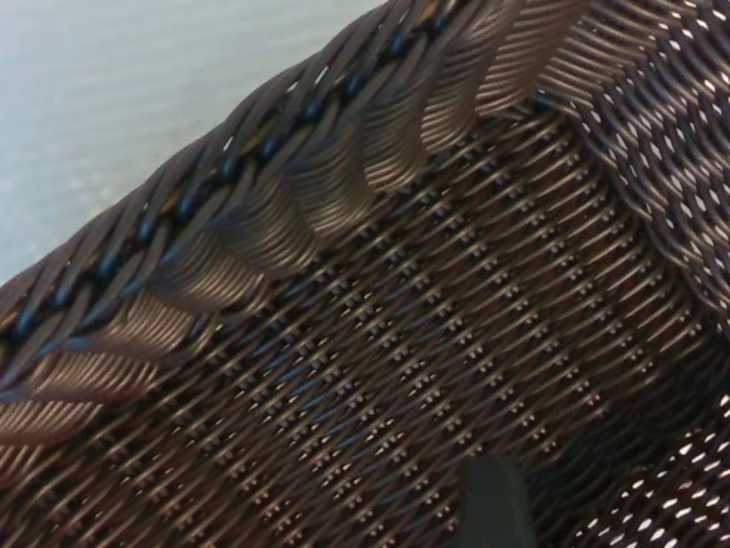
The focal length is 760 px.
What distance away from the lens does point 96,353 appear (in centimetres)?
20.0

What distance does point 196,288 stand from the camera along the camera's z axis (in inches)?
7.98

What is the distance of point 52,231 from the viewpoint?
220 millimetres

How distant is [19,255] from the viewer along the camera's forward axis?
0.219 metres
